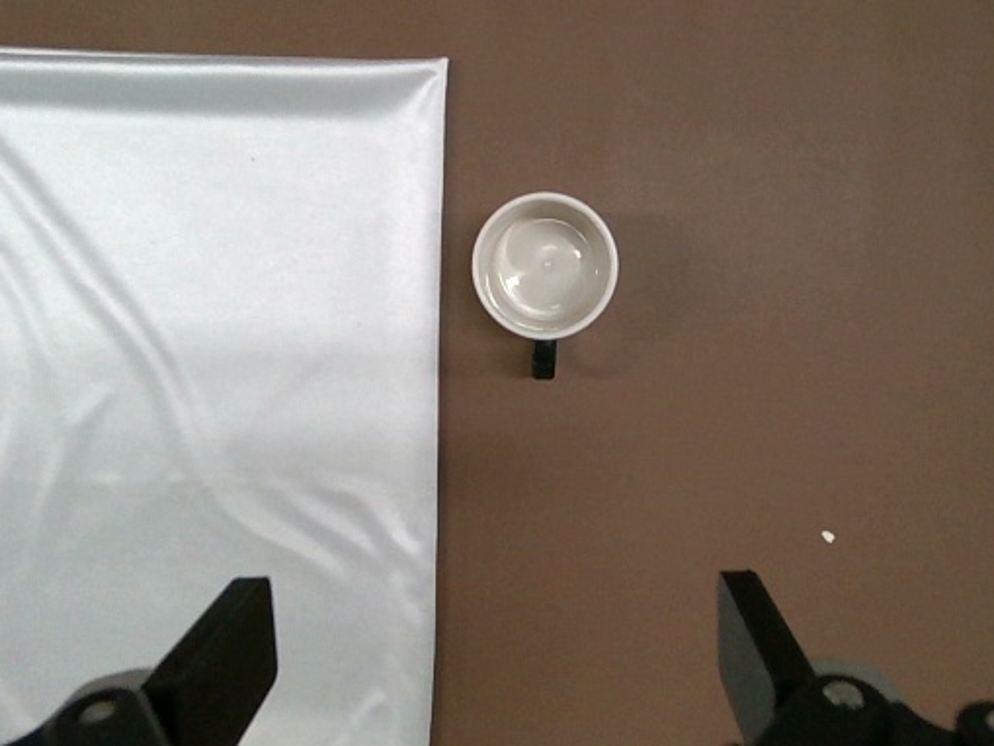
Which way is the cup @ 545,252 from the hand, and how far along each of the hand's axes, in cm? 1.4 cm right; 5.5 cm up; 41.9 cm forward
